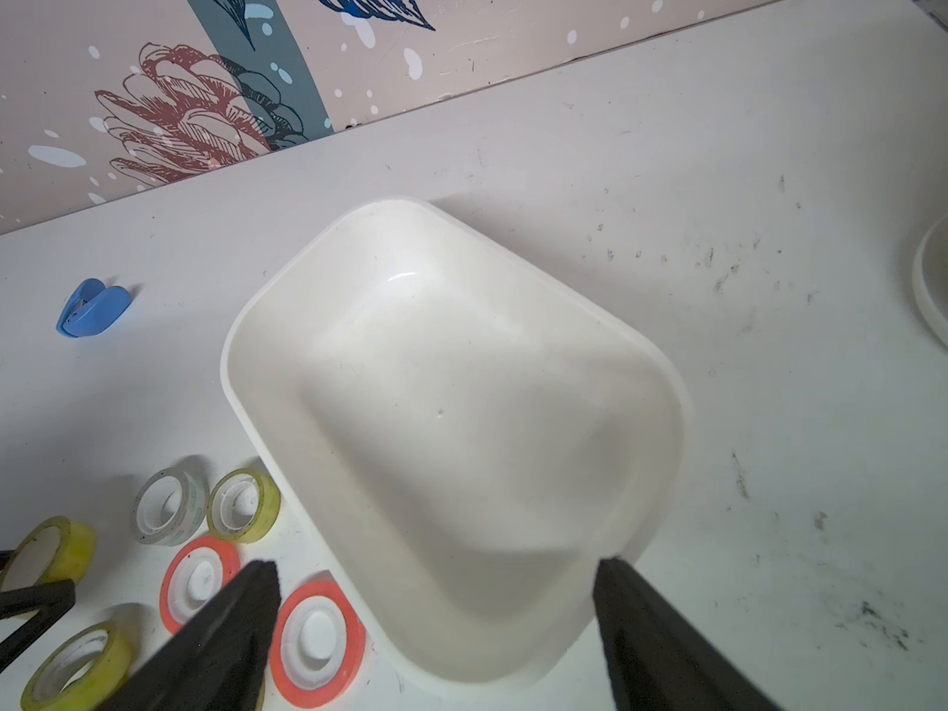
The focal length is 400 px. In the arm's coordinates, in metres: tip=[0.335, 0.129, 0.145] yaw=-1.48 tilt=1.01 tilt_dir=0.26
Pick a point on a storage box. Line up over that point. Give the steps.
Storage box: at (416, 344)
Where the gripper would land: (500, 592)
Error right in the picture ≈ -0.049 m
Error up in the picture ≈ 0.146 m
Picture right, in the arm's axes = (cos(yaw), sin(yaw)) = (cos(-1.48), sin(-1.48)) = (0.091, -0.996)
Picture up, in the arm's axes = (-sin(yaw), cos(yaw)) = (0.996, 0.091)
Move = error right * picture right + error up * picture up = -0.049 * (0.091, -0.996) + 0.146 * (0.996, 0.091) = (0.141, 0.062) m
Goal = tip + move = (0.335, 0.129) + (0.141, 0.062) = (0.476, 0.191) m
Length of the move = sqrt(0.141^2 + 0.062^2) = 0.154 m
Lined up before the move (within 0.02 m)? 0.154 >= 0.02, so no
